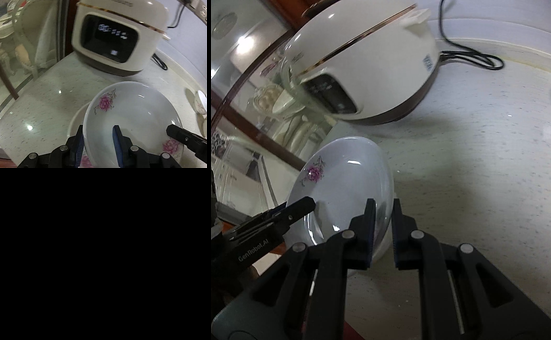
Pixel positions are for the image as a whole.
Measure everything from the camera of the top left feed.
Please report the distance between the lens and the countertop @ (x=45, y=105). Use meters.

Roughly 0.156 m

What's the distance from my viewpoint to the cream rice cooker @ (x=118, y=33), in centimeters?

Roughly 15.4 cm

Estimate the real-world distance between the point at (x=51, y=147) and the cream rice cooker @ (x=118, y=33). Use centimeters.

Roughly 20.0 cm

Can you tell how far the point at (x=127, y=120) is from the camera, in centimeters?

Roughly 14.5 cm

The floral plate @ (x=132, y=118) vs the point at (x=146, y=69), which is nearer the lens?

The floral plate @ (x=132, y=118)

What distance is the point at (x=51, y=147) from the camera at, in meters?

Roughly 0.119 m

